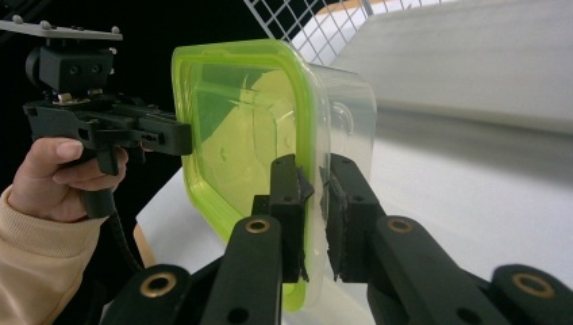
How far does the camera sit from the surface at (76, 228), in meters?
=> I'd estimate 0.296 m.
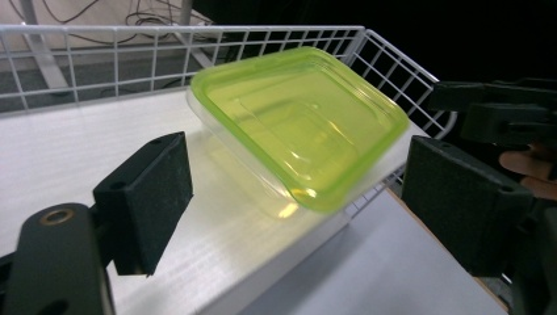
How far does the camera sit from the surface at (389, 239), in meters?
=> I'd estimate 0.474 m.
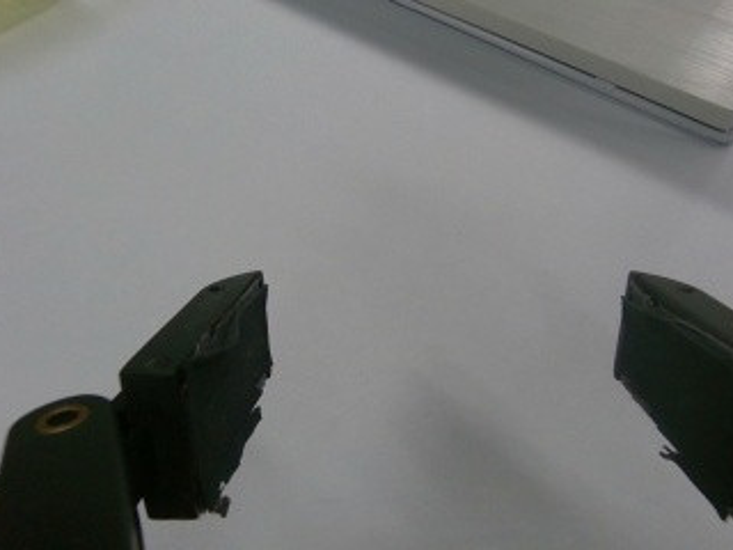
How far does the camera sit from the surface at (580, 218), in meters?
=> I'd estimate 0.184 m.
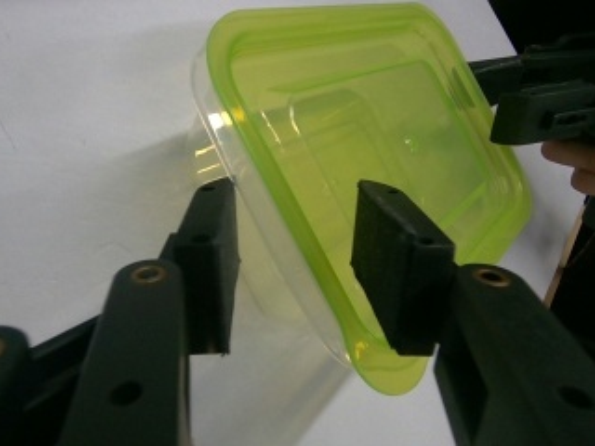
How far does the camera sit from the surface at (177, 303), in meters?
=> I'd estimate 0.062 m.
